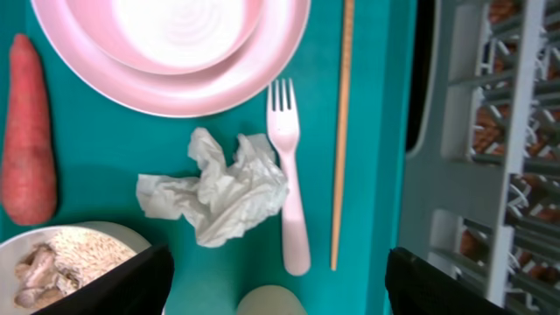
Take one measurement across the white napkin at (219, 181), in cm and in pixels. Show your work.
Real size: about 9.9 cm
Opposite edges: (162, 218), (271, 149)
Size in the image = sqrt((271 - 162)^2 + (218 - 149)^2) = 129 px
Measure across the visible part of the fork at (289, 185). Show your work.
Real size: about 15.8 cm
Opposite edges: (278, 83), (300, 275)
Size in the image = sqrt((300 - 278)^2 + (275 - 83)^2) = 193 px
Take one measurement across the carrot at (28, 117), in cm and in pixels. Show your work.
Real size: about 12.9 cm
Opposite edges: (28, 38), (28, 224)
Size in the image = 224 - 38 = 186 px
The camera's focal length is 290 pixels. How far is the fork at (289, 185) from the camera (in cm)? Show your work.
Depth = focal length * real size / size in the image = 290 * 15.8 / 193 = 23.7 cm
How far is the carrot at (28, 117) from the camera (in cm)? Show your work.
Depth = focal length * real size / size in the image = 290 * 12.9 / 186 = 20.1 cm
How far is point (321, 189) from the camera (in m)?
0.24
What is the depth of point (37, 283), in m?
0.20
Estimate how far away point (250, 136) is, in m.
0.23
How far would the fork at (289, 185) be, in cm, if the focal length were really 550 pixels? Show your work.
Depth = focal length * real size / size in the image = 550 * 15.8 / 193 = 45.0 cm
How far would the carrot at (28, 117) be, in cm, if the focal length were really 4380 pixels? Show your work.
Depth = focal length * real size / size in the image = 4380 * 12.9 / 186 = 303.8 cm
